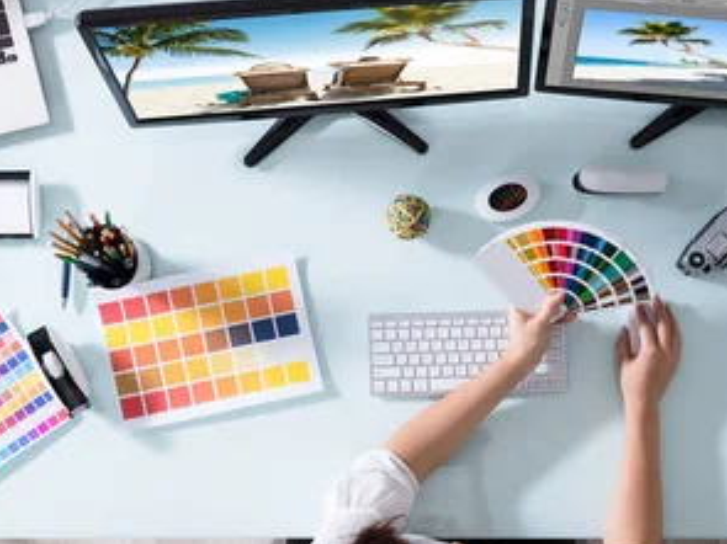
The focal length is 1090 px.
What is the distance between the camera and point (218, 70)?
4.93ft

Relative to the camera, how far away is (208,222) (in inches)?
68.6

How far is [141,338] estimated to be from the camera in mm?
1719

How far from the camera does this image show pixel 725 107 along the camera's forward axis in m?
1.61

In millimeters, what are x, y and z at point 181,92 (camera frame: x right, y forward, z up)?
(-259, 1570, 255)

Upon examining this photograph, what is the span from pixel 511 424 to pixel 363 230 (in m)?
0.38

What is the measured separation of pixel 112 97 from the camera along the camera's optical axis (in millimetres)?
1754

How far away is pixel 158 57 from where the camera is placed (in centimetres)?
147

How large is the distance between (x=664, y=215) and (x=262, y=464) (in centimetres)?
74

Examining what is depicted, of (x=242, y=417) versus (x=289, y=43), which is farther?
(x=242, y=417)

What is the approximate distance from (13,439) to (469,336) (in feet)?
2.39

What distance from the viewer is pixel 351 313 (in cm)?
171

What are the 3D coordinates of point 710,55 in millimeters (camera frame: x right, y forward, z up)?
(469, 1468, 292)

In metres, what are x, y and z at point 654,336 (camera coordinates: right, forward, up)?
(0.45, 1.65, -0.10)

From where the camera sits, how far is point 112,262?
5.43 feet

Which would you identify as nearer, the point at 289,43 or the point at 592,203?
the point at 289,43

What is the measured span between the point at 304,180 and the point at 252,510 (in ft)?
1.73

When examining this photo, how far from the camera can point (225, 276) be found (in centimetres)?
173

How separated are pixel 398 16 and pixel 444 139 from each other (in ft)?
1.25

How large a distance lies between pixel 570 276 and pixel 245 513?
63cm
